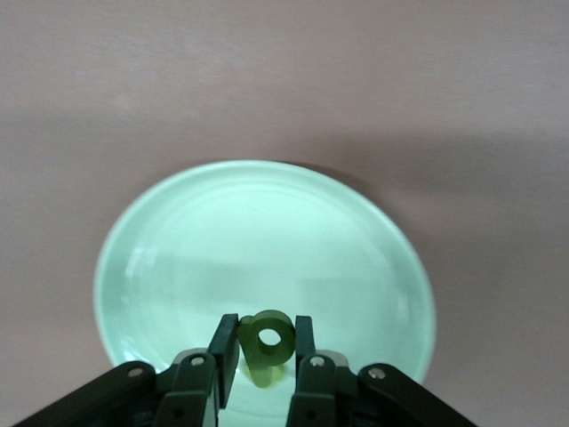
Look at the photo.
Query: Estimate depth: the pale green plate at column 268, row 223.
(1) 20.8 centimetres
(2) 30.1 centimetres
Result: 1
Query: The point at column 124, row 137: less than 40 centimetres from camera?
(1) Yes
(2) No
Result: 1
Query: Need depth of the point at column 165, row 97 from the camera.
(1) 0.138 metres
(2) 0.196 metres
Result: 2
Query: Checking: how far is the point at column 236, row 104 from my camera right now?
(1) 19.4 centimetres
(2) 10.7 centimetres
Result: 1
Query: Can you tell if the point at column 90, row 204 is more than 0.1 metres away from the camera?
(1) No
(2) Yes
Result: 2
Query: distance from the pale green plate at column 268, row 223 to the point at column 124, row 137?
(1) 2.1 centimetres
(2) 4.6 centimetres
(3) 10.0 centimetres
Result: 3
